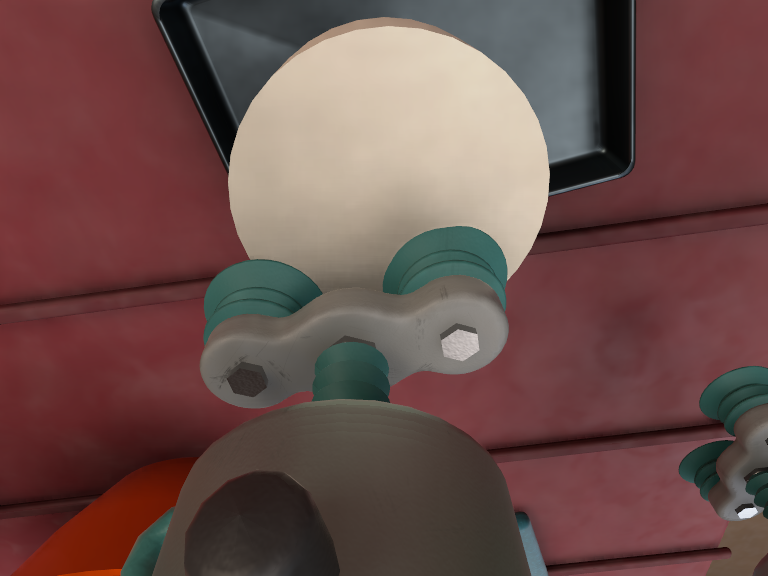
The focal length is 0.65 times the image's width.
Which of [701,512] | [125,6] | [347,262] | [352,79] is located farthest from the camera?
[701,512]

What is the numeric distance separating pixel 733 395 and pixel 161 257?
0.267m

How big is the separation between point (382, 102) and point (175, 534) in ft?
0.286

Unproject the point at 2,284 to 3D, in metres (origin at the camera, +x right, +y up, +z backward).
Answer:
(-0.193, 0.002, -0.256)

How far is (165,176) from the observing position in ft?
0.747

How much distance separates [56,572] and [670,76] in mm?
353

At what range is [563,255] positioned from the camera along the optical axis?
25.8 cm

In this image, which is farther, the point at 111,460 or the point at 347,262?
the point at 111,460

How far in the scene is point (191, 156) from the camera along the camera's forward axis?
223 mm

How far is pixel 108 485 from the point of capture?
349mm

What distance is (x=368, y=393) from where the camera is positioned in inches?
3.78

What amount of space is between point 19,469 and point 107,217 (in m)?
0.214

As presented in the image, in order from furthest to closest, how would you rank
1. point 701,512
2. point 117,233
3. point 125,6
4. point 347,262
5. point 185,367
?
point 701,512 → point 185,367 → point 117,233 → point 125,6 → point 347,262

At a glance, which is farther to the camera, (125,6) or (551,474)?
(551,474)

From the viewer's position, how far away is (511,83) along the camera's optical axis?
4.23 inches

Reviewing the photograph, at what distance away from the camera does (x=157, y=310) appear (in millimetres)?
268

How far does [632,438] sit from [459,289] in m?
0.285

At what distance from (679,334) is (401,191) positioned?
0.804 feet

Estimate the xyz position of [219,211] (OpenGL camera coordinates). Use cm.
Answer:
(-7.8, 3.6, -23.8)

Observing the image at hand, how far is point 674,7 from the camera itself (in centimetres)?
19.7

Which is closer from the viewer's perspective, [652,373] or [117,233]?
[117,233]

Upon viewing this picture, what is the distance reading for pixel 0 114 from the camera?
0.690ft

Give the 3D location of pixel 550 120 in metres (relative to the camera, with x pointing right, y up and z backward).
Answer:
(0.071, 0.072, -0.217)
